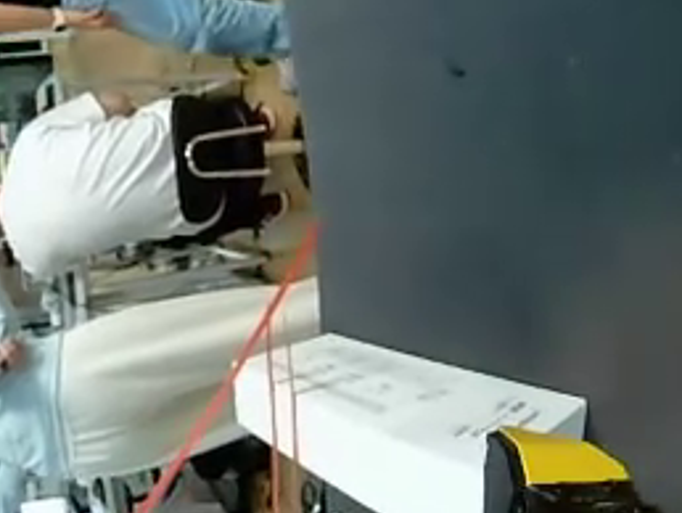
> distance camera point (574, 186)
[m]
0.322
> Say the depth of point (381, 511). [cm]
33.5
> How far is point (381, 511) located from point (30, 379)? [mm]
767
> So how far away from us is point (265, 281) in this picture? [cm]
222.7
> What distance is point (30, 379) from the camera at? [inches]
33.5
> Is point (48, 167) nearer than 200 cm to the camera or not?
Yes.
